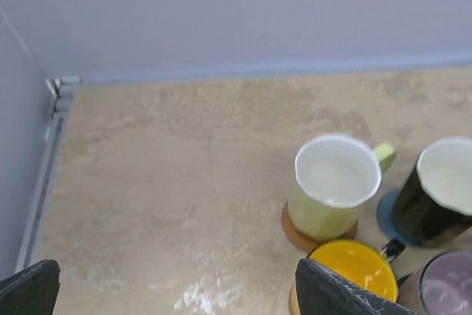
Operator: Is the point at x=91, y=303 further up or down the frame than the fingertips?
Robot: down
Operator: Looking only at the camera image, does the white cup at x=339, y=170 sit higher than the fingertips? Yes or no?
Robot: yes
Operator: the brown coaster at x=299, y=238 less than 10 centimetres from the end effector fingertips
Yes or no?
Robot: no
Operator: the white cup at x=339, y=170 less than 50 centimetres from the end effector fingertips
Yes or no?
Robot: yes
